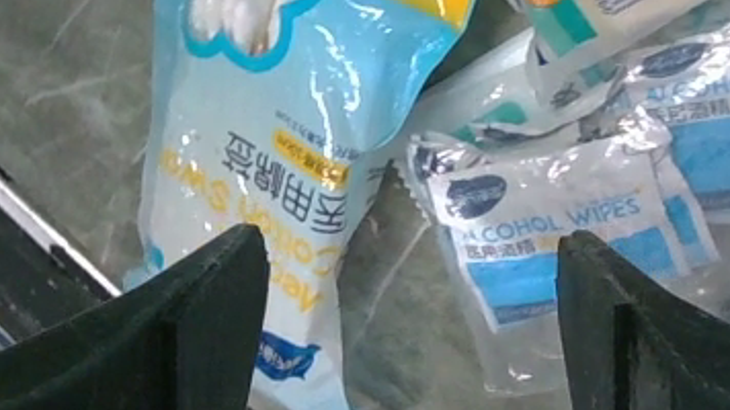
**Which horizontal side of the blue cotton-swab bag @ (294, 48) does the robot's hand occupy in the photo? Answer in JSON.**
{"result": "right"}

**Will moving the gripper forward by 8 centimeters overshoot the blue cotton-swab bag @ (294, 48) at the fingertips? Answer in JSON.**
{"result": true}

